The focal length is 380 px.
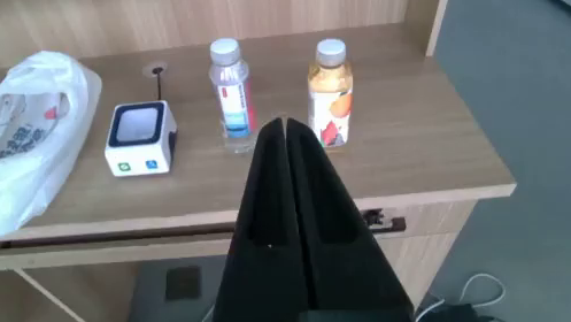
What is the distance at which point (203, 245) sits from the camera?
25.55 inches

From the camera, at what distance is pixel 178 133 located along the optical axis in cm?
67.9

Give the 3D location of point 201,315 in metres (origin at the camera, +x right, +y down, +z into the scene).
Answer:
(-0.266, 0.489, 1.177)

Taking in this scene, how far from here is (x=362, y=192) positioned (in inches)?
22.89

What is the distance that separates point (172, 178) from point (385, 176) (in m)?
0.341

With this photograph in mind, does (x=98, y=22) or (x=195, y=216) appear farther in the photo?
(x=98, y=22)

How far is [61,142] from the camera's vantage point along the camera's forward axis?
57.7cm

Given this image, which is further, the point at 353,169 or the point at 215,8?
the point at 215,8

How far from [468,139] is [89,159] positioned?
65.1 centimetres

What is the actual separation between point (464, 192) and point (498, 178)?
2.19 inches

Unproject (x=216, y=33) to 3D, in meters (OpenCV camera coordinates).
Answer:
(-0.158, -0.291, 0.842)

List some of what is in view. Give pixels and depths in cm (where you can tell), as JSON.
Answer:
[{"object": "yellow bottle", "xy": [331, 94], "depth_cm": 54.5}, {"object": "water bottle", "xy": [232, 100]}]

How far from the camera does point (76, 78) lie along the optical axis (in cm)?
64.8

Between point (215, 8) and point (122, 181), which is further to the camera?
point (215, 8)

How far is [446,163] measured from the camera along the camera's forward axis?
24.05 inches

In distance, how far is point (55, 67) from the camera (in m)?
0.672

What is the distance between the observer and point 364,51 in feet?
2.735

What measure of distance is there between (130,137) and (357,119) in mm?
395
